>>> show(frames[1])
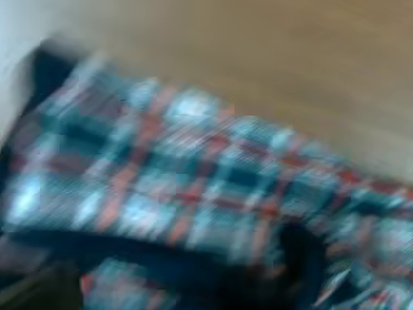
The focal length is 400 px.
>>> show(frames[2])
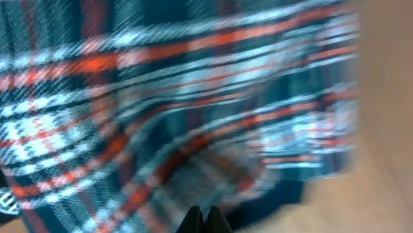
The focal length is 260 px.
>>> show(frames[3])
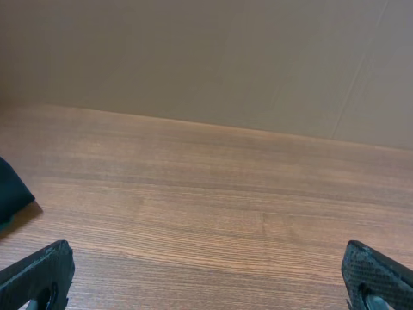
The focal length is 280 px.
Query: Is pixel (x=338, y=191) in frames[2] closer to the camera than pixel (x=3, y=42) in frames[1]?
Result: no
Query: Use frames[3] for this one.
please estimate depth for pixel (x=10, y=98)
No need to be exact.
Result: 25 in
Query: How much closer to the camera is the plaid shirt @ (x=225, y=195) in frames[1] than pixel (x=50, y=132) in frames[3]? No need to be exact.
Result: 10 in
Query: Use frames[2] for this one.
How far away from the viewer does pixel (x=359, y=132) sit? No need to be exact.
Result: 10 in
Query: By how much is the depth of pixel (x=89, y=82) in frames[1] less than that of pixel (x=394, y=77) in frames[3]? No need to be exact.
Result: 13 in
